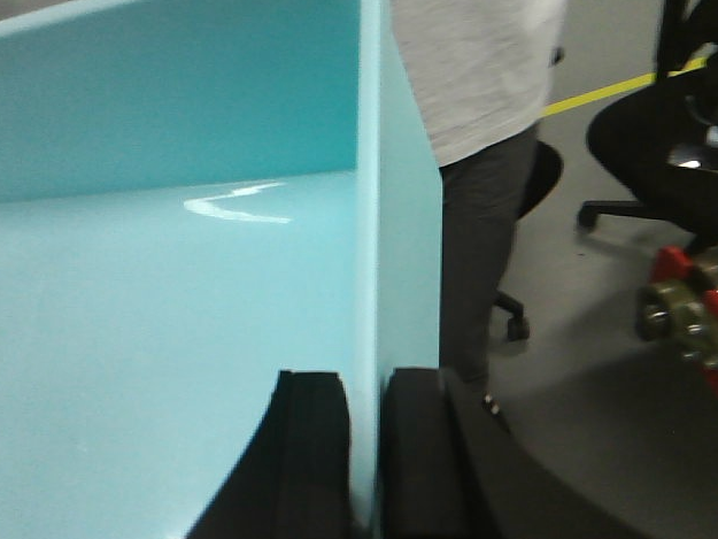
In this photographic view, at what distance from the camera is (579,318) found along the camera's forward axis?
4.521 ft

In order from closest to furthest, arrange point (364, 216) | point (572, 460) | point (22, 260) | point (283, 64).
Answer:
point (364, 216) < point (283, 64) < point (22, 260) < point (572, 460)

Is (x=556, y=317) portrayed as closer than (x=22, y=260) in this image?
No

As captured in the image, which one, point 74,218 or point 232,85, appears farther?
point 74,218

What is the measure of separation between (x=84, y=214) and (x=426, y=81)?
407mm

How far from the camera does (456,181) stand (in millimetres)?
738

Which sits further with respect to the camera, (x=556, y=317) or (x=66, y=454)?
(x=556, y=317)

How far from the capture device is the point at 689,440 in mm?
1173

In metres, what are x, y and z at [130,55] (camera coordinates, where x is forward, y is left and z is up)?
(0.220, 0.089, 0.083)

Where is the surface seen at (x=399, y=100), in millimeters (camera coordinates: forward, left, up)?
(186, -13, 56)

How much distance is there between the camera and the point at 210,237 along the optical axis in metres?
0.263

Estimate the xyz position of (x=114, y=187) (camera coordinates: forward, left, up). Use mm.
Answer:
(279, 120, 40)

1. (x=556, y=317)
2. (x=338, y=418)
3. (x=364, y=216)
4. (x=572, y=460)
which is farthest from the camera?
(x=556, y=317)

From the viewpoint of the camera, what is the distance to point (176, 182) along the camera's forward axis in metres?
0.276

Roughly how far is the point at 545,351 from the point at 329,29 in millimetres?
1272

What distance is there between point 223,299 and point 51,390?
0.082 metres

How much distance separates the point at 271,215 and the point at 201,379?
0.080m

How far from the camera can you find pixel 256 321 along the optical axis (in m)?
0.242

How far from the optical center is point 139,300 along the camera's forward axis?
254 millimetres

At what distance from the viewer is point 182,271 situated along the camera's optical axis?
0.257 meters

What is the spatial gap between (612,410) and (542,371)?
0.545 ft

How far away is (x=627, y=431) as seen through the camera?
117.5 cm

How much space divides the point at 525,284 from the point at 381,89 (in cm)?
144.2
